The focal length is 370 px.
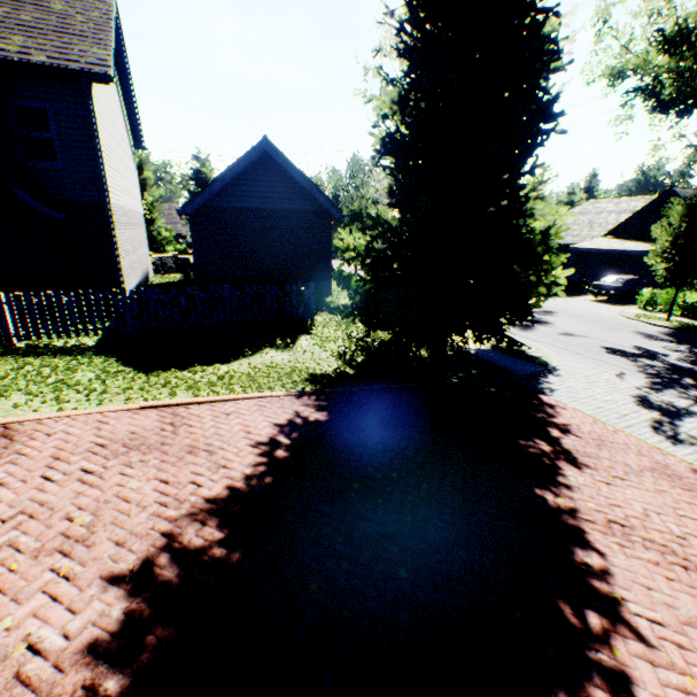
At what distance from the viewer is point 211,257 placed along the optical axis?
43.8ft

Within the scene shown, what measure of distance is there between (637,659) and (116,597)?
4832mm

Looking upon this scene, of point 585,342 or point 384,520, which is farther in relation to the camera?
point 585,342

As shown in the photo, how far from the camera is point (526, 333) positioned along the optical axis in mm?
16695

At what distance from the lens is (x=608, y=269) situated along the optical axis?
32491 millimetres

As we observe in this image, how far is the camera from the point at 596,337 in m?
16.3

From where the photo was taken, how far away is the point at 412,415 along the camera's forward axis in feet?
26.1

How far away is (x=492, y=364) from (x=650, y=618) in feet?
29.7

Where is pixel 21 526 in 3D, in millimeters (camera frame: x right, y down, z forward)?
(-3624, 1976, 4059)

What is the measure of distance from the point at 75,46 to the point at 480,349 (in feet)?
53.2

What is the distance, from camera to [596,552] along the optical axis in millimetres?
4601

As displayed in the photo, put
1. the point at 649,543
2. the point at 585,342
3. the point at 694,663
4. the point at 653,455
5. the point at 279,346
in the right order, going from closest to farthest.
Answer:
the point at 694,663 < the point at 649,543 < the point at 653,455 < the point at 279,346 < the point at 585,342

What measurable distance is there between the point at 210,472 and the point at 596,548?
17.3ft

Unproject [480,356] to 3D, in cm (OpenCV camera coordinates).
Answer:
(473, 30, 1314)

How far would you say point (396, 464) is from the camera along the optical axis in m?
6.00

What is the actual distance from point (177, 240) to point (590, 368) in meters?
55.8

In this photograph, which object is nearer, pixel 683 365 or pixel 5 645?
pixel 5 645

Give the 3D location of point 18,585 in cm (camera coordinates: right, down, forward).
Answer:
(-307, 221, 341)

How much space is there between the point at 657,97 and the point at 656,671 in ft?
83.0

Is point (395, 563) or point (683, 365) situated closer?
point (395, 563)

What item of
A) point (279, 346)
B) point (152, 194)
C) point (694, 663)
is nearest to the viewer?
point (694, 663)

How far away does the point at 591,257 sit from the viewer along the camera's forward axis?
34442 millimetres

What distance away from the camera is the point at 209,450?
5.81 metres
